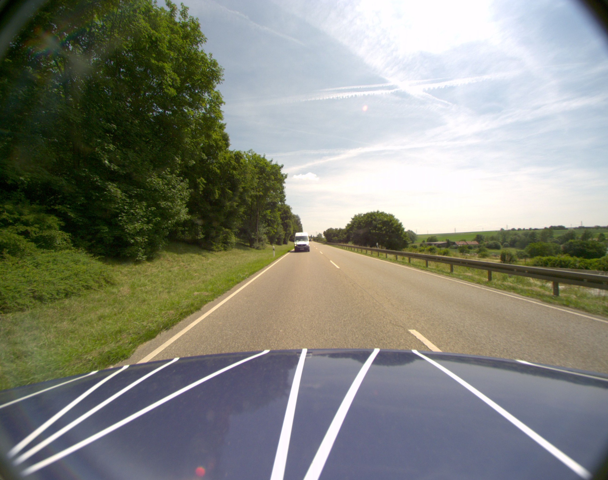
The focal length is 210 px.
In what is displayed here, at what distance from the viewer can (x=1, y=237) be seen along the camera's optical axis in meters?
6.47

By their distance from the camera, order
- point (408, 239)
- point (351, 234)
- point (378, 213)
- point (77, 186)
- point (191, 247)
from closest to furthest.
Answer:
point (77, 186) < point (191, 247) < point (408, 239) < point (378, 213) < point (351, 234)

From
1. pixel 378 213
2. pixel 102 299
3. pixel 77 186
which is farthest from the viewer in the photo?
pixel 378 213

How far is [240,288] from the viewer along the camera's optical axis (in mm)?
7644

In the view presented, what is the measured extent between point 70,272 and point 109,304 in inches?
75.8

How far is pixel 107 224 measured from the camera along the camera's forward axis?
10450 mm

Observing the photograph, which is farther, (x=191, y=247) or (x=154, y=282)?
(x=191, y=247)

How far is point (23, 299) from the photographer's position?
5.17 metres

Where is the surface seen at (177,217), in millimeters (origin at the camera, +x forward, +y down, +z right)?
(13070, -1524, -7805)

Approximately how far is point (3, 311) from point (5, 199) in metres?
5.46

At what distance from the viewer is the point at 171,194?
12.6m

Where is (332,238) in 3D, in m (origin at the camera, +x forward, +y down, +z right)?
(70.69, -1.45, 8.85)

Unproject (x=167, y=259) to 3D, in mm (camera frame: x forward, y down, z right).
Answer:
(13963, 1114, -9016)

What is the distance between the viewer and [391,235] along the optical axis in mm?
45196

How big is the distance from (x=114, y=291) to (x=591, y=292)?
13.3 m

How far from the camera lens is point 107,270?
8.06 metres

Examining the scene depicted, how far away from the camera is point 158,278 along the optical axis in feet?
32.3

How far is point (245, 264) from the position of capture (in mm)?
15428

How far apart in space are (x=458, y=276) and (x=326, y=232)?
204 ft

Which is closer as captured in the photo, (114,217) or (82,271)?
(82,271)

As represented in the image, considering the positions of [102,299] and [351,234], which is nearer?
[102,299]

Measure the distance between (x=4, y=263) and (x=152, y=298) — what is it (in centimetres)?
361

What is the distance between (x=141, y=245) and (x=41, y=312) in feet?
23.0
